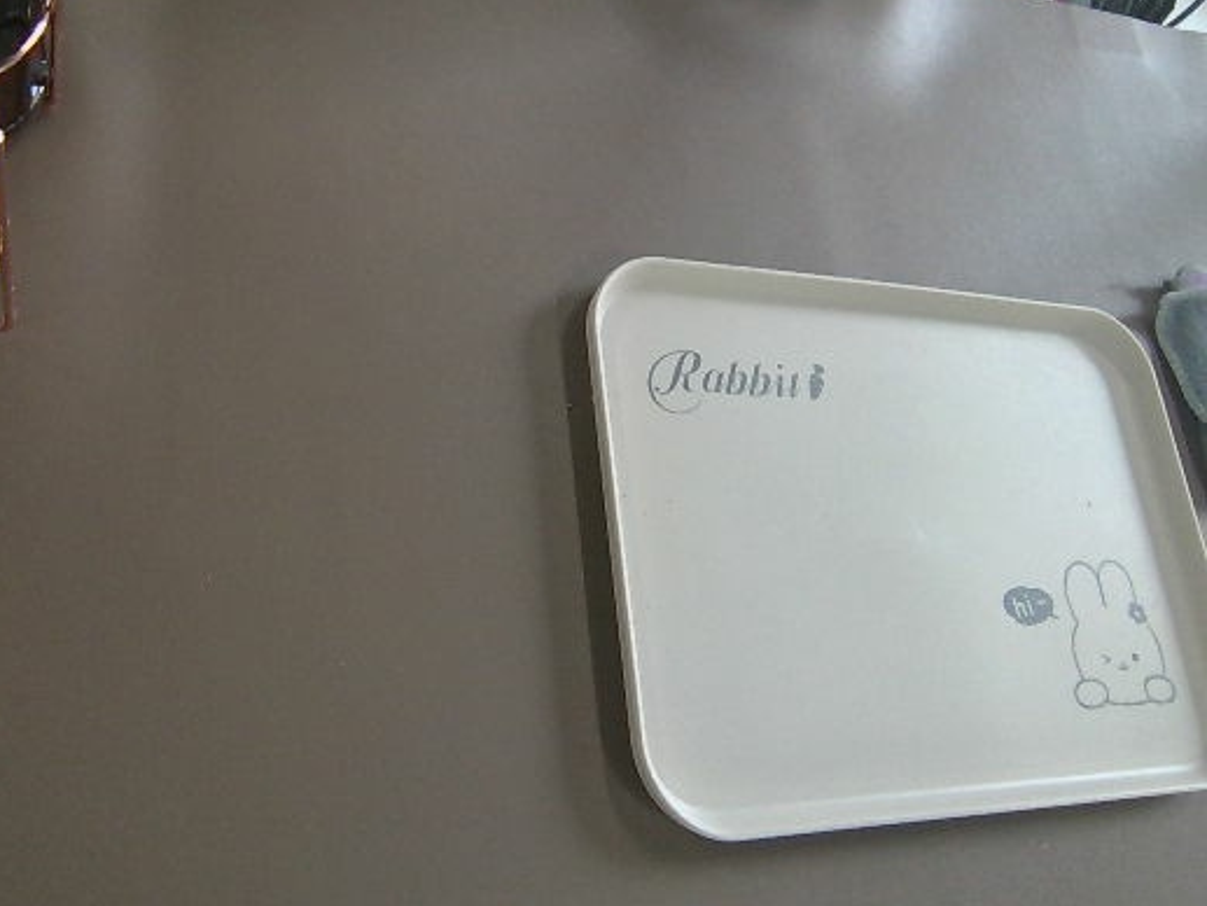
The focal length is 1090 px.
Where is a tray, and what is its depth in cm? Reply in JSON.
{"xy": [909, 538], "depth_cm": 45.2}
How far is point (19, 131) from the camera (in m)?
0.378
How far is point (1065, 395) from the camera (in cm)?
51.3
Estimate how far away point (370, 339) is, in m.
0.398
